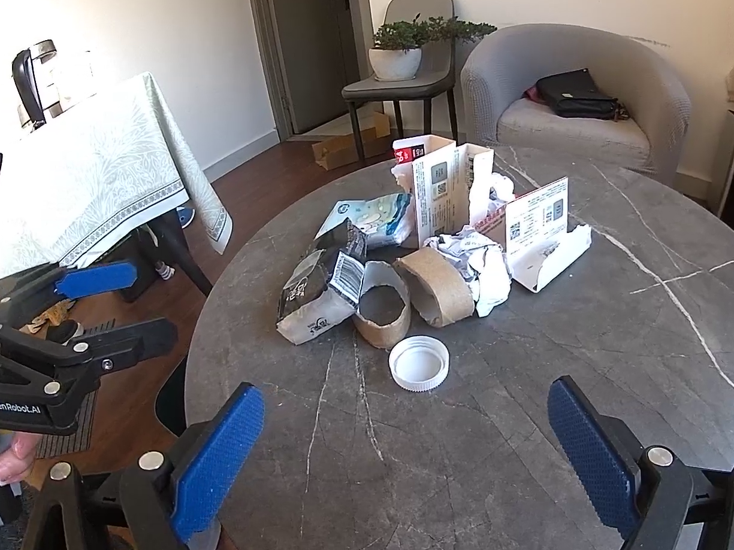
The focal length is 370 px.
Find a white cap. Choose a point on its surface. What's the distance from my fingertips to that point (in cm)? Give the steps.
Where the fingertips would meet: pixel (407, 378), depth ≈ 12.9 cm
White cap: pixel (420, 358), depth ≈ 19.5 cm
Forward = object depth - fingertip depth = 19.5 - 12.9 = 6.6 cm
Right of the fingertips ≈ 0.7 cm
Down from the fingertips ≈ 0.7 cm
Distance = √(forward² + right² + down²) = √(6.6² + 0.7² + 0.7²) = 6.7 cm
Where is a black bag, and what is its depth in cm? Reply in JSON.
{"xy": [570, 93], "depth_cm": 107.0}
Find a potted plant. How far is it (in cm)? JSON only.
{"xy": [396, 53], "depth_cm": 126.8}
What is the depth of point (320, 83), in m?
2.392
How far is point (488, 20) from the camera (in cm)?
130.8
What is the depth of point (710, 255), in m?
0.234
